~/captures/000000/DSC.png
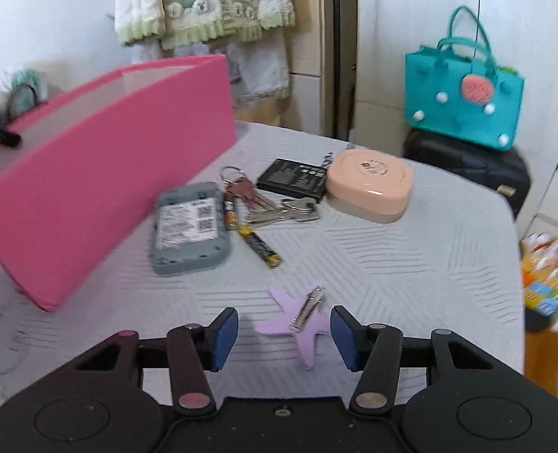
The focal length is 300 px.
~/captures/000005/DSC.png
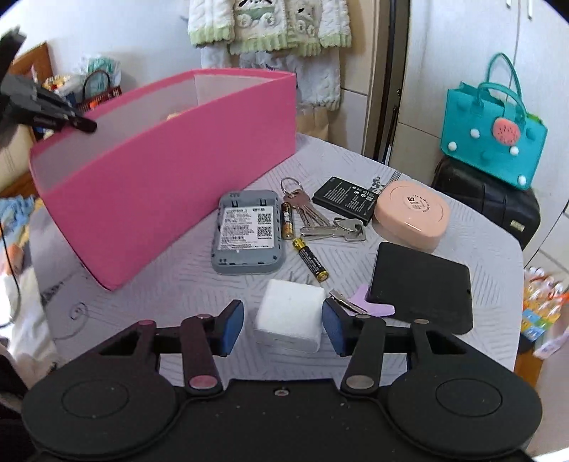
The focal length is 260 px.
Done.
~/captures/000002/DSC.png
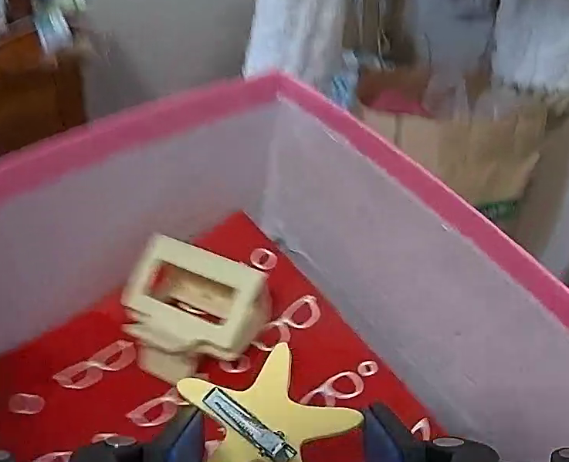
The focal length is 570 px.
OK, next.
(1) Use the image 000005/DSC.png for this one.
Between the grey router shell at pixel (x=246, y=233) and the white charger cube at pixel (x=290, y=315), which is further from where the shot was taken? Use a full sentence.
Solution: For the white charger cube at pixel (x=290, y=315) versus the grey router shell at pixel (x=246, y=233), the deeper object is the grey router shell.
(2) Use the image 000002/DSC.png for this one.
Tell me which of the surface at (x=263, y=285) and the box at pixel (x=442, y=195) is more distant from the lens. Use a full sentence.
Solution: When the surface at (x=263, y=285) and the box at pixel (x=442, y=195) are compared by camera distance, the farther is the surface at (x=263, y=285).
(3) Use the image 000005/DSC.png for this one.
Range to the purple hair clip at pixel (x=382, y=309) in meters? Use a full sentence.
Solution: Seen from the camera, the purple hair clip at pixel (x=382, y=309) lies at a depth of 0.170 metres.
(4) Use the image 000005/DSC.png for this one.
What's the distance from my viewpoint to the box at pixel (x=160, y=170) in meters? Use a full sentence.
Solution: Measured from the camera, the box at pixel (x=160, y=170) is 0.189 metres away.
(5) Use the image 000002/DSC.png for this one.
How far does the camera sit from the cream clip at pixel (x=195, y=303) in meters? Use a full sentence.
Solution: In camera coordinates, the cream clip at pixel (x=195, y=303) has a depth of 0.234 metres.
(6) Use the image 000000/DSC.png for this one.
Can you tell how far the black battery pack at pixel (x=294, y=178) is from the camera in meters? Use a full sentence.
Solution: The range from the camera to the black battery pack at pixel (x=294, y=178) is 0.281 metres.
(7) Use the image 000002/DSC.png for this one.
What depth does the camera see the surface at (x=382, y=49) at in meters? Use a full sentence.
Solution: Measured from the camera, the surface at (x=382, y=49) is 1.236 metres away.
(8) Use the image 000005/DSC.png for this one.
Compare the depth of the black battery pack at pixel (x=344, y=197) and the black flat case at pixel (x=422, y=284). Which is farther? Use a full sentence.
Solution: Checking the black battery pack at pixel (x=344, y=197) against the black flat case at pixel (x=422, y=284), the farther from the camera turns out to be the black battery pack.
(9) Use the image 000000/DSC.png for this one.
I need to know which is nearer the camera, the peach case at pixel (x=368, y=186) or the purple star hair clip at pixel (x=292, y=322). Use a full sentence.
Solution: The peach case at pixel (x=368, y=186) and the purple star hair clip at pixel (x=292, y=322) differ in depth, and the closer of them is the purple star hair clip.
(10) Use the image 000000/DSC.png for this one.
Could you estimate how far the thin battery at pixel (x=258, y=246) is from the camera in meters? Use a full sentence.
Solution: The thin battery at pixel (x=258, y=246) lies at roughly 0.218 metres from the camera.
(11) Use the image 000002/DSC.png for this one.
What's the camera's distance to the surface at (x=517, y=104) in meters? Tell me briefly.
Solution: The surface at (x=517, y=104) is at a depth of 0.868 metres.
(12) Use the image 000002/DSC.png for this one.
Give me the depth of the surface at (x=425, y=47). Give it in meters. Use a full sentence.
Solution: The image puts the surface at (x=425, y=47) at a depth of 1.191 metres.
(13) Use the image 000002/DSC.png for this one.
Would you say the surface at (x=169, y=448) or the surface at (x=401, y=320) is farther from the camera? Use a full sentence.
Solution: Measured from the camera, the farther of the surface at (x=169, y=448) and the surface at (x=401, y=320) is the surface at (x=401, y=320).
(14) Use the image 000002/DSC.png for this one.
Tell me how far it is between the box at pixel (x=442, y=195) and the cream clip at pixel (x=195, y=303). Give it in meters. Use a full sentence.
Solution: From the box at pixel (x=442, y=195) to the cream clip at pixel (x=195, y=303) it is 0.108 metres.
